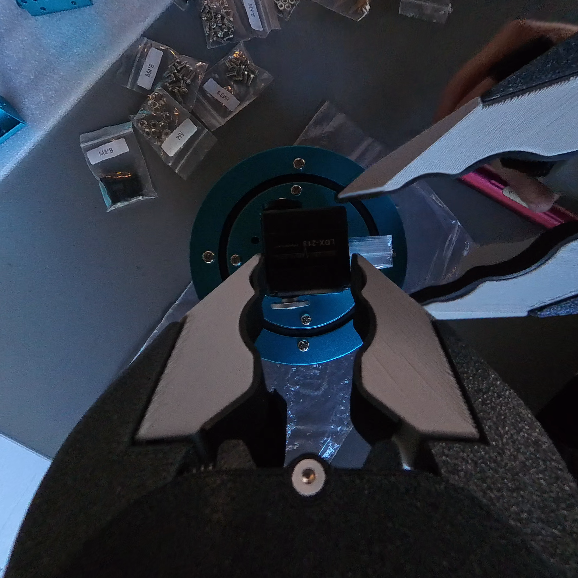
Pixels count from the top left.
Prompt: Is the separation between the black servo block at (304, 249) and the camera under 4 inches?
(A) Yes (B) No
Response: B

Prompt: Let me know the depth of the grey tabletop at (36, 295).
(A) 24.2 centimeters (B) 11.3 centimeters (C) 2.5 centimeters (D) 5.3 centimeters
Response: A

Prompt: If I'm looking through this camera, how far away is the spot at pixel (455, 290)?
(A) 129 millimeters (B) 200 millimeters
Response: A

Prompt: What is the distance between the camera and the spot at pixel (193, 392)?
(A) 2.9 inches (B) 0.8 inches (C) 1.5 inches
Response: A

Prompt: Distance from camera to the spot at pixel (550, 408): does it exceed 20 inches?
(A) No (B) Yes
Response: A

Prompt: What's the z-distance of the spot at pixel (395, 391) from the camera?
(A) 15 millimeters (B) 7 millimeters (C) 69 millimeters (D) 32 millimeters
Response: C

